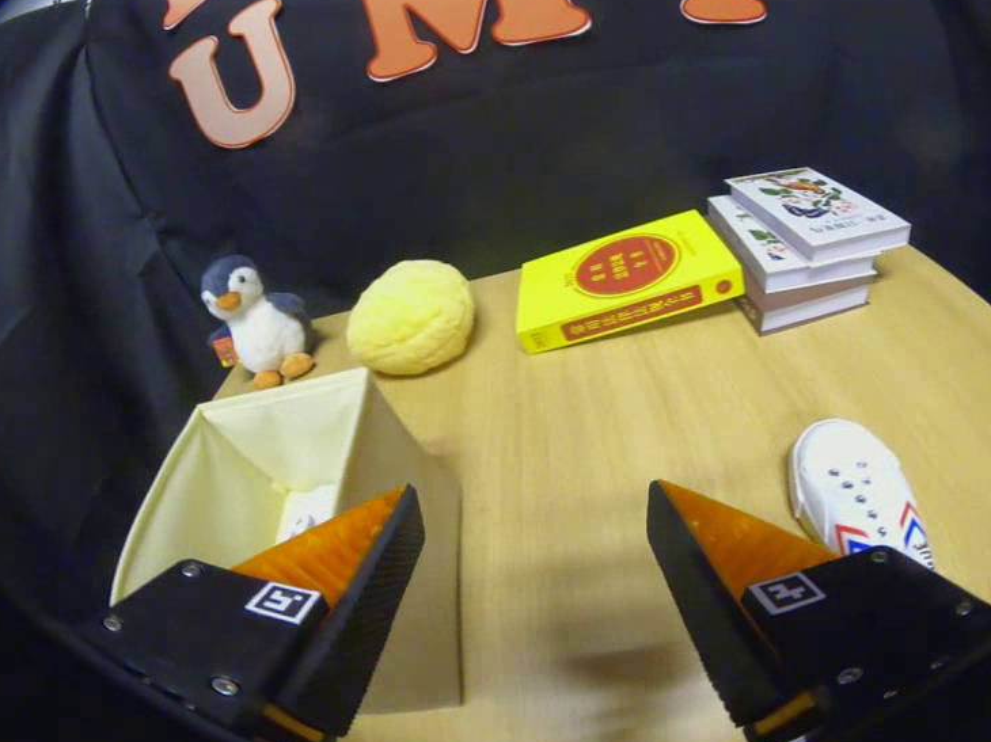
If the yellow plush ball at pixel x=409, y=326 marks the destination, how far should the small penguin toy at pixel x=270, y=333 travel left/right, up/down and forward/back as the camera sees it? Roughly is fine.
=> 26 cm to the right, 2 cm up, 11 cm back
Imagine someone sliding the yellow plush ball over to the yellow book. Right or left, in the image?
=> right
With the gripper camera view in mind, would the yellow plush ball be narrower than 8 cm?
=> no
